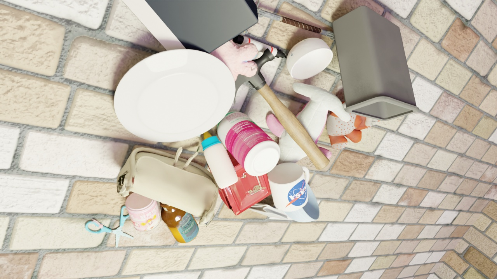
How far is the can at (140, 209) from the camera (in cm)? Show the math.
Opposite edges: (140, 195), (140, 231)
Physical span across the view ~ 8.4 cm
Apparent span = 231 - 195 = 36 px
Focal length ~ 360 px
Depth = focal length * physical span / apparent span = 360 * 8.4 / 36 = 84.0 cm
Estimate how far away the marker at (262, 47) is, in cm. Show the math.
Opposite edges: (233, 38), (286, 57)
Physical span across the view ~ 12.2 cm
Apparent span = sqrt((286 - 233)**2 + (57 - 38)**2) = 56 px
Depth = focal length * physical span / apparent span = 360 * 12.2 / 56 = 78.4 cm
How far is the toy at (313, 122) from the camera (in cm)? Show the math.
Opposite edges: (279, 160), (344, 107)
Physical span across the view ~ 21.4 cm
Apparent span = sqrt((344 - 279)**2 + (160 - 107)**2) = 84 px
Depth = focal length * physical span / apparent span = 360 * 21.4 / 84 = 91.7 cm
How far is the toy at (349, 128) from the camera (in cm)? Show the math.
Opposite edges: (326, 121), (377, 121)
Physical span across the view ~ 14.7 cm
Apparent span = 377 - 326 = 51 px
Depth = focal length * physical span / apparent span = 360 * 14.7 / 51 = 103.8 cm
